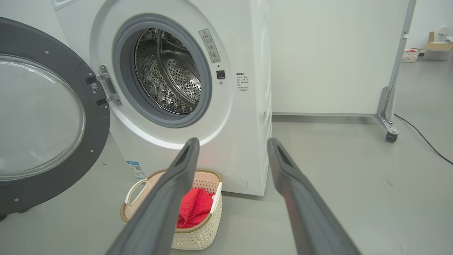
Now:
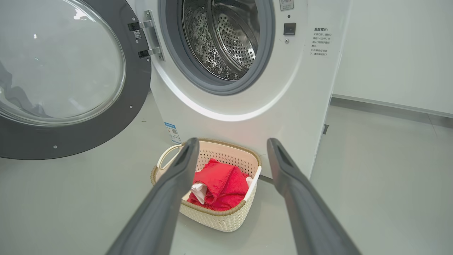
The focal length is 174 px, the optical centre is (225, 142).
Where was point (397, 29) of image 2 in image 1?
[308, 58]
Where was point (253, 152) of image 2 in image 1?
[214, 172]
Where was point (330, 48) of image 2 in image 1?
[249, 85]
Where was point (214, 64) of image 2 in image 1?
[170, 101]
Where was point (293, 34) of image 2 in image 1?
[224, 77]
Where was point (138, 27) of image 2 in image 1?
[95, 80]
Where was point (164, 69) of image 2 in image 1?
[122, 112]
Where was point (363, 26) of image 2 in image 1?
[284, 58]
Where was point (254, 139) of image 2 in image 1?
[212, 160]
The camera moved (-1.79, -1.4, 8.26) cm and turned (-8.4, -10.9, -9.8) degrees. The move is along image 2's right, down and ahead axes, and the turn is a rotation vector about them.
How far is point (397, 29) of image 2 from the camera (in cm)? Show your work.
Match in image 1: (308, 58)
Lens distortion: too large to triangulate
Estimated depth ≈ 63.8 cm
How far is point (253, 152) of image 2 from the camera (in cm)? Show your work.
Match in image 1: (214, 172)
Lens distortion: small
Corrected for the turn = (214, 172) rotated by (8.4, 10.9, 9.8) degrees = (244, 147)
Shift in x = 244 − 253 = -9 px, too small to triangulate
Estimated depth ≈ 51.8 cm
